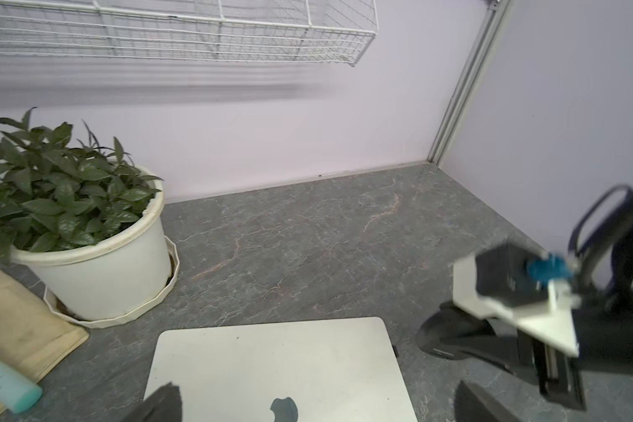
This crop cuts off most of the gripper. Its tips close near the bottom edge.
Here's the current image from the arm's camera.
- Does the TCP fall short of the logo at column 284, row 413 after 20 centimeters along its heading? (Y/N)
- N.
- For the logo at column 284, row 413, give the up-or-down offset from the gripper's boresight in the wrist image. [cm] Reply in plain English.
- Moving 21.9 centimeters down aligns it.
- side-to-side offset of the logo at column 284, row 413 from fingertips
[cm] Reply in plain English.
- Maybe 3.2 centimeters to the left.
